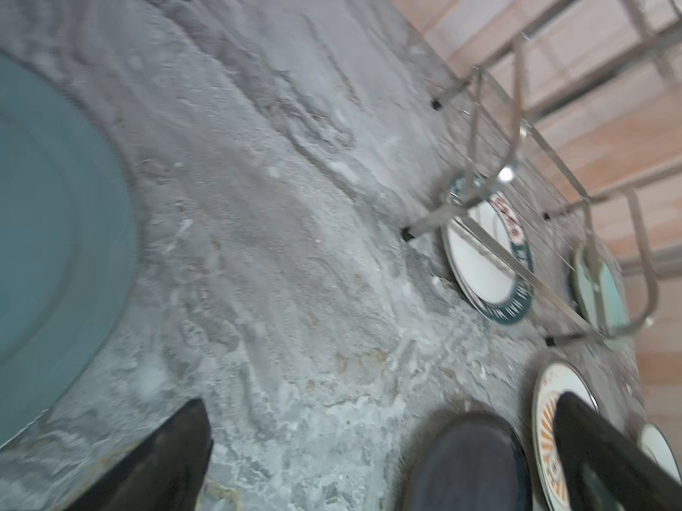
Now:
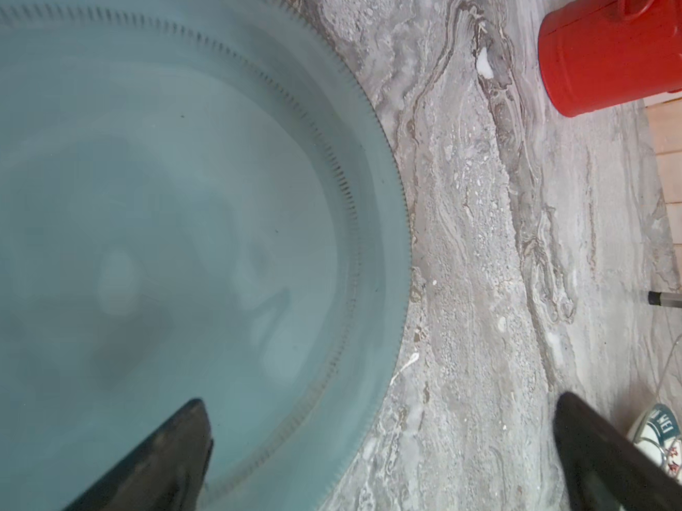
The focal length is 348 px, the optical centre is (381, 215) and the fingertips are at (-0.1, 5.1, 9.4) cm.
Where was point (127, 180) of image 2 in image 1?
out of view
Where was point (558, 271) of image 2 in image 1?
[318, 116]
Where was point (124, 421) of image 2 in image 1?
out of view
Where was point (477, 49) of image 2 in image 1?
out of view
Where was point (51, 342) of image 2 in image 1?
out of view
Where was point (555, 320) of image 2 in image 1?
[334, 152]
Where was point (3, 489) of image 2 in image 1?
out of view
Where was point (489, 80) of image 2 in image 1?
out of view
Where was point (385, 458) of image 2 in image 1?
[196, 298]
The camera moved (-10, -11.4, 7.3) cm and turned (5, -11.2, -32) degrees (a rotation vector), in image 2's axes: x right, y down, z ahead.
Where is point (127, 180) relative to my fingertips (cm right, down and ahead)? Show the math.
Same point in image 1: out of view, so can't triangulate
Depth by eye ≈ 12.9 cm
Right of the camera = (x - centre x) × depth / focal length = (127 - 381) × 12.9 / 348 = -9.4 cm
Down from the camera = (y - centre y) × depth / focal length = (180 - 215) × 12.9 / 348 = -1.3 cm
From the fingertips = (right, down, depth) - fingertips = (-9.4, -1.3, 12.9) - (-0.1, 5.1, 9.4) = (-9.3, -6.4, 3.5) cm
Between the fingers? no
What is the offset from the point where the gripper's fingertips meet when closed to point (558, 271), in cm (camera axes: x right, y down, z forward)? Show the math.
Same point in image 1: (318, 116)
Lens distortion: small, but non-square pixels can throw off triangulation
Depth by eye ≈ 30.8 cm
Right of the camera ≈ 15.7 cm
Down from the camera ≈ 4.6 cm
From the fingertips = (right, down, depth) - fingertips = (15.7, 4.6, 30.8) - (-0.1, 5.1, 9.4) = (15.8, -0.5, 21.4) cm
Between the fingers? no
